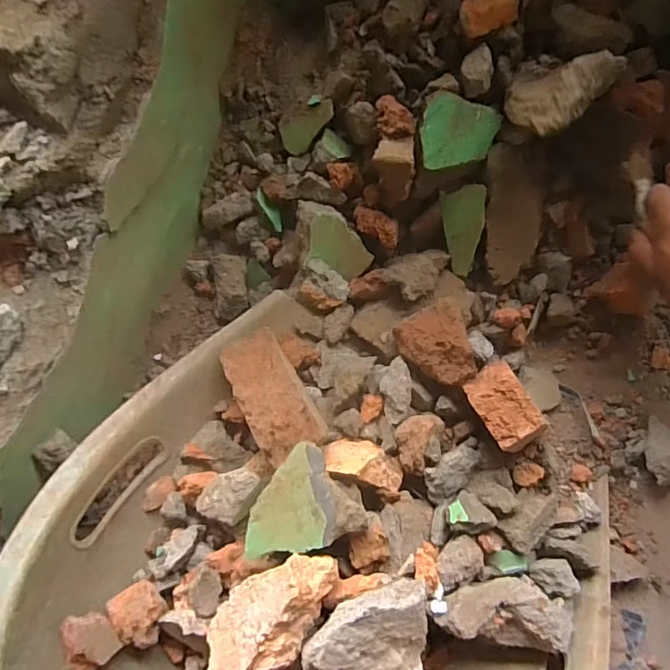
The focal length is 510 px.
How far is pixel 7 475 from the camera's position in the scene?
1.326 feet

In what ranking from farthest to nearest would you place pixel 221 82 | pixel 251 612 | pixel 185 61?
1. pixel 221 82
2. pixel 185 61
3. pixel 251 612

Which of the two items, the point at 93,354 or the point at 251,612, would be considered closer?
the point at 251,612

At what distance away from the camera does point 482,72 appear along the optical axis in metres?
0.400

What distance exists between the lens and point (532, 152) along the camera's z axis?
451mm

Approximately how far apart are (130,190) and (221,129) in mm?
118

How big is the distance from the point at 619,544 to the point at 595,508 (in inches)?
2.46

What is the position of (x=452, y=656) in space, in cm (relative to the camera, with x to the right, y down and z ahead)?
(10.7, 28.7, 43.7)

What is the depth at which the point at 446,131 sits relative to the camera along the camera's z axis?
1.371 feet

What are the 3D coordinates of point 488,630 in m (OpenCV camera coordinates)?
(0.124, 0.235, 0.386)

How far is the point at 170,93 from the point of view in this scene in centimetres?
42.0

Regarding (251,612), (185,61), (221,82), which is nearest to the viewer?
(251,612)

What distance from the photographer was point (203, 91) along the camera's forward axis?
1.507ft

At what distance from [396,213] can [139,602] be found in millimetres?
379

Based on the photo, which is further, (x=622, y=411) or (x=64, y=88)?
(x=622, y=411)

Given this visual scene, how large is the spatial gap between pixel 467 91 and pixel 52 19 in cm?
28.1

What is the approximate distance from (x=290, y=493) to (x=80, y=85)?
0.304 meters

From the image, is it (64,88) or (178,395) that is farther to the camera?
(178,395)

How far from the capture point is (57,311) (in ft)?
1.348

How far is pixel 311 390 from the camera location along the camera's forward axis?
1.562ft

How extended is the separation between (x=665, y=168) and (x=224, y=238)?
1.397ft

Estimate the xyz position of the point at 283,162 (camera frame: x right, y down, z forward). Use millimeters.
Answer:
(-39, -152, 479)

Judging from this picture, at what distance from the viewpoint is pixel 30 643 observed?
36.8 cm
